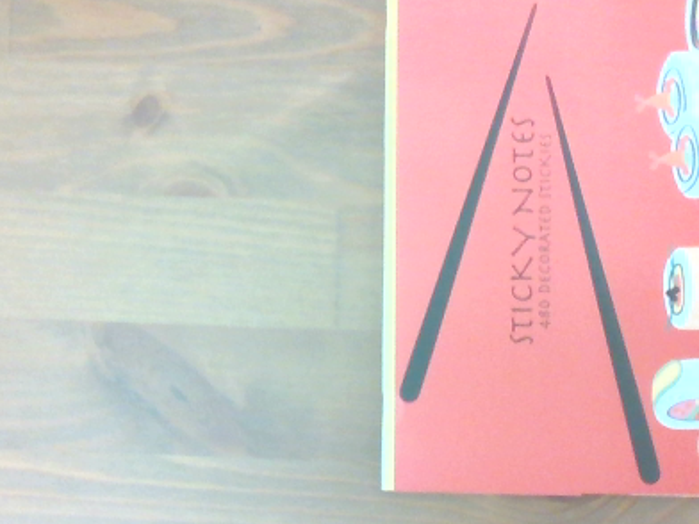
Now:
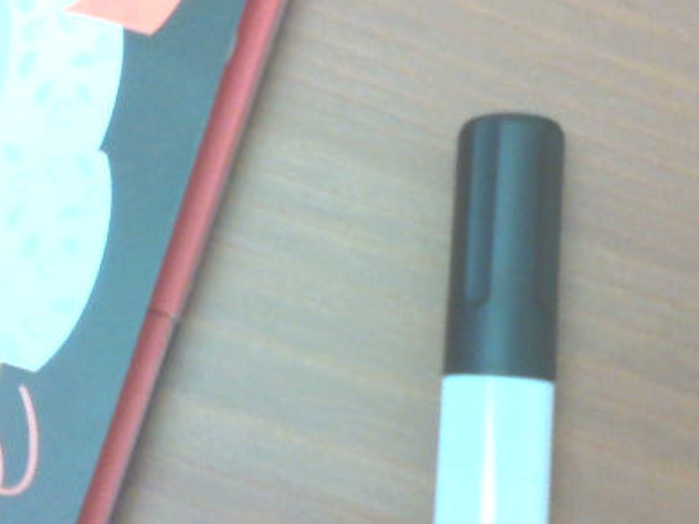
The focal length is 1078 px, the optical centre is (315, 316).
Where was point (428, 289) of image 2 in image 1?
out of view
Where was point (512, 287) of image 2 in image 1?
out of view
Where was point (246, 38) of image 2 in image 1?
out of view
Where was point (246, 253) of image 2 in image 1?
out of view
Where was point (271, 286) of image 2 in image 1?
out of view
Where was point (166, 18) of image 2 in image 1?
out of view
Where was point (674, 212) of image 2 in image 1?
out of view
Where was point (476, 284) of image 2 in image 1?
out of view
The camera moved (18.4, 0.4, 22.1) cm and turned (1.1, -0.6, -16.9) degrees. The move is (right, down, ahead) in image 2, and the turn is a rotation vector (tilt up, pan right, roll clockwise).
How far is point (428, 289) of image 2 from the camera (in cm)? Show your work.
Same point in image 1: out of view, so can't triangulate
Estimated depth ≈ 15.0 cm
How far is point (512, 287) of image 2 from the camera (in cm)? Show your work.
Same point in image 1: out of view, so can't triangulate
Estimated depth ≈ 13.6 cm
